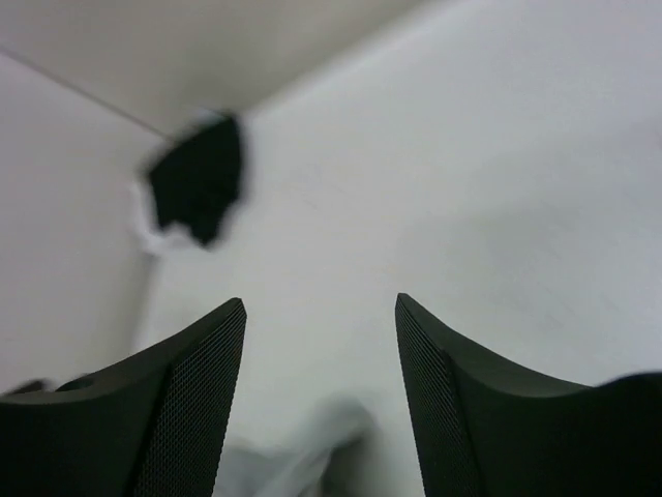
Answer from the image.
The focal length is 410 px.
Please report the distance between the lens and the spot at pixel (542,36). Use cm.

36.0 centimetres

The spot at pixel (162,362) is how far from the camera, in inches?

3.4 inches

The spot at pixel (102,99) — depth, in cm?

77.0 centimetres

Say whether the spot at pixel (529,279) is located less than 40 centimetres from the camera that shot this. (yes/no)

Yes

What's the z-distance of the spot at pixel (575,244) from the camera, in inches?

11.2 inches

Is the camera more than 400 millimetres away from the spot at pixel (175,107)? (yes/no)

Yes

